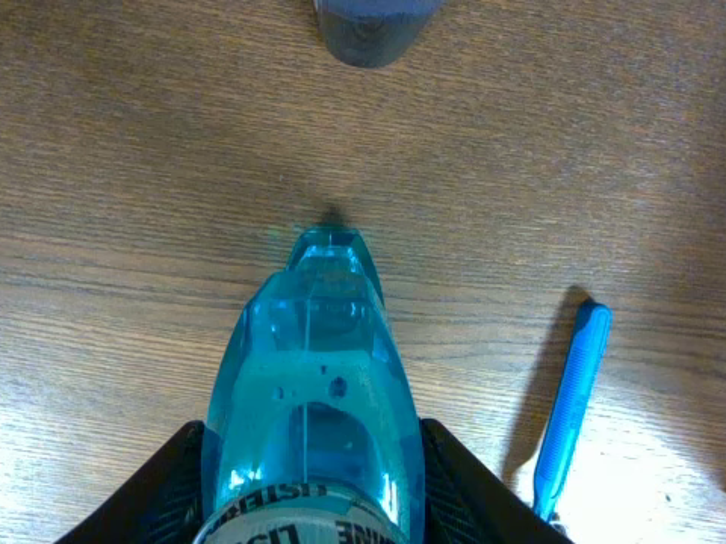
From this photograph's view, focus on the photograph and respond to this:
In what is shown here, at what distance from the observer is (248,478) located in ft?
0.229

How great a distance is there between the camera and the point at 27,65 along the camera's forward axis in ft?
0.589

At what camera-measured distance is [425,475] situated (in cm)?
8.0

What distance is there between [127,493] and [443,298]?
164 millimetres

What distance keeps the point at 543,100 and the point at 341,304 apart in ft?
0.503

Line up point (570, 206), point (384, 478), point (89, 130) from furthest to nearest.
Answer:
1. point (570, 206)
2. point (89, 130)
3. point (384, 478)

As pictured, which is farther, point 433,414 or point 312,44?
point 433,414

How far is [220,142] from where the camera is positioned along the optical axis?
0.633ft

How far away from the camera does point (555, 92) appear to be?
0.661 ft

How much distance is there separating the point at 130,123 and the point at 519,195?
6.30 inches

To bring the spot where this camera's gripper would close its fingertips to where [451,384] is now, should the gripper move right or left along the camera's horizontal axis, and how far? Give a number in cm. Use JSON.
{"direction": "right", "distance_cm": 4.8}

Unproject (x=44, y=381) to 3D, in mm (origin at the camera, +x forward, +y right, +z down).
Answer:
(202, -139, 48)

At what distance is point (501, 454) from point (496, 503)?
0.180 m

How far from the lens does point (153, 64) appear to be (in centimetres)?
18.5

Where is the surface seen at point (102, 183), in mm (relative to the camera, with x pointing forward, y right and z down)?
(190, -106, -36)

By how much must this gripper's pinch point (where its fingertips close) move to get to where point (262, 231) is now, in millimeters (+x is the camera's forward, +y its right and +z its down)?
(106, -32, -50)

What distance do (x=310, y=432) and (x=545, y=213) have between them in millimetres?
167

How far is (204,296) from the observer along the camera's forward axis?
203 mm

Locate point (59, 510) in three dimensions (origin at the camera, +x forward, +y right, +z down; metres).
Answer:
(0.214, -0.140, 0.111)

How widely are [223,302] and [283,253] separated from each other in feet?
0.110

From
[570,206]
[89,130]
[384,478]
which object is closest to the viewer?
[384,478]

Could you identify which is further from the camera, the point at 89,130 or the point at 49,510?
the point at 49,510

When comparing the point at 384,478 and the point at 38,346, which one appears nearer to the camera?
the point at 384,478

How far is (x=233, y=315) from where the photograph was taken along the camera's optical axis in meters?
0.205

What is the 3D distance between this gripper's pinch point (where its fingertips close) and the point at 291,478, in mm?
26

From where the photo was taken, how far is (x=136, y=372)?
0.206 m

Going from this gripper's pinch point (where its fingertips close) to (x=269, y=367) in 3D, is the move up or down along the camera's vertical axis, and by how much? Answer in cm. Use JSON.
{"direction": "up", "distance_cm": 1.8}
